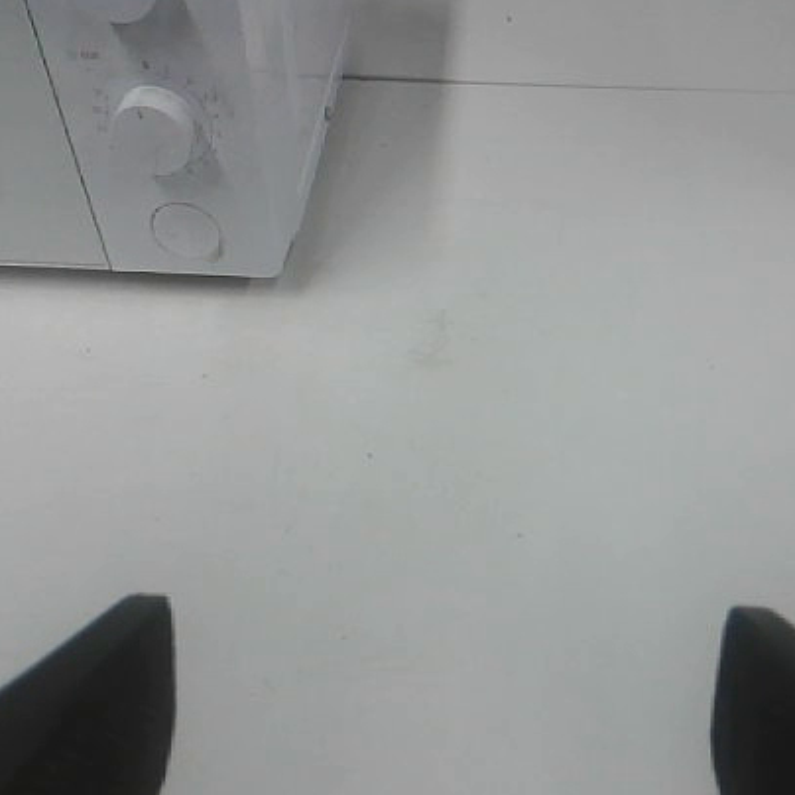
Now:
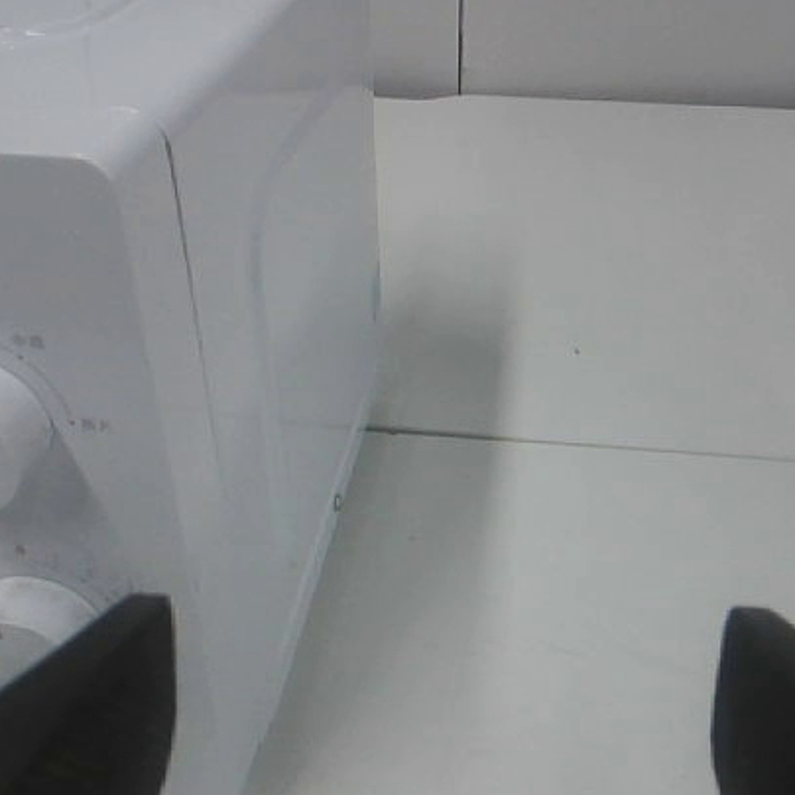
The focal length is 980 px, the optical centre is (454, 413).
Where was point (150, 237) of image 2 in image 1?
out of view
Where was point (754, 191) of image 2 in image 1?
out of view
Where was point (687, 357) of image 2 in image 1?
[596, 21]
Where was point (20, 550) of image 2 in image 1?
[145, 64]
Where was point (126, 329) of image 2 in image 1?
out of view
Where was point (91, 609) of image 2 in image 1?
[190, 108]
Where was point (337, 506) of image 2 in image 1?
[327, 122]
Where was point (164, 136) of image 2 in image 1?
out of view
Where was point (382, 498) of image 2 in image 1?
[360, 120]
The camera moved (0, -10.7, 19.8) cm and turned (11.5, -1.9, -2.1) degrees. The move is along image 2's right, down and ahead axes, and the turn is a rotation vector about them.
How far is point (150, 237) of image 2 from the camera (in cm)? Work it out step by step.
Same point in image 1: out of view, so can't triangulate
Depth by eye ≈ 22.8 cm
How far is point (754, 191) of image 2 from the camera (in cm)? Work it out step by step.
Same point in image 1: out of view, so can't triangulate
Depth by eye ≈ 81.5 cm
